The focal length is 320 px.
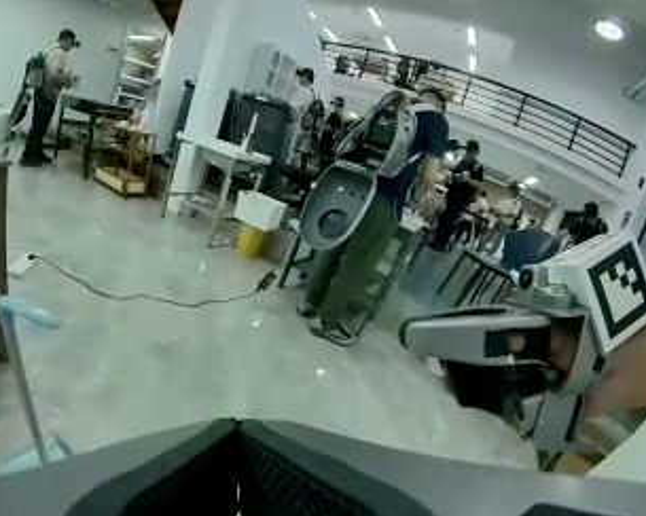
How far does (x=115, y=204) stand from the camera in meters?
2.393

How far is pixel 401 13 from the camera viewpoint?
180.11 inches

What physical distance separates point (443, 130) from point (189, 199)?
6.654ft

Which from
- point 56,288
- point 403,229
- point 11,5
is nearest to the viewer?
point 56,288

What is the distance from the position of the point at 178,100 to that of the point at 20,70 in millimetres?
2695

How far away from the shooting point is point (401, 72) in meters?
5.712

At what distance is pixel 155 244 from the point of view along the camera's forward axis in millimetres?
2043

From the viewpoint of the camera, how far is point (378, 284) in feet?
6.929

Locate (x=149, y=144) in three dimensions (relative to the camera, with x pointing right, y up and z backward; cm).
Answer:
(-170.3, 119.1, -282.9)

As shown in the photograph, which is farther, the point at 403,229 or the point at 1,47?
the point at 1,47

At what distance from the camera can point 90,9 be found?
3.277 meters

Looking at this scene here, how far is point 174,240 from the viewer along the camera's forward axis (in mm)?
2231

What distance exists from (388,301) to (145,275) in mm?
2018

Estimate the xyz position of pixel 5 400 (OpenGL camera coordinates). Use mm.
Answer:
(-956, -463, -625)

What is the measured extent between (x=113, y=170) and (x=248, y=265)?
1904mm

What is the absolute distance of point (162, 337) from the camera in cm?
126.9

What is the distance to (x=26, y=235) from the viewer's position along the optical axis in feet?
4.573

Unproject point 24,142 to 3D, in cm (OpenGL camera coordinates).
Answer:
(-386.7, 165.5, -295.3)

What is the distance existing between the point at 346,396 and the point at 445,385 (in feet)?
2.642

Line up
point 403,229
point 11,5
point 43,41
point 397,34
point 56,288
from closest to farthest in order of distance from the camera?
point 56,288 < point 403,229 < point 11,5 < point 43,41 < point 397,34

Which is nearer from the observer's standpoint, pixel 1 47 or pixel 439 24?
pixel 1 47

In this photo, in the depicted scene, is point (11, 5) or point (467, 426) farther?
point (11, 5)

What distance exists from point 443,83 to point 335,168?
5.289 m
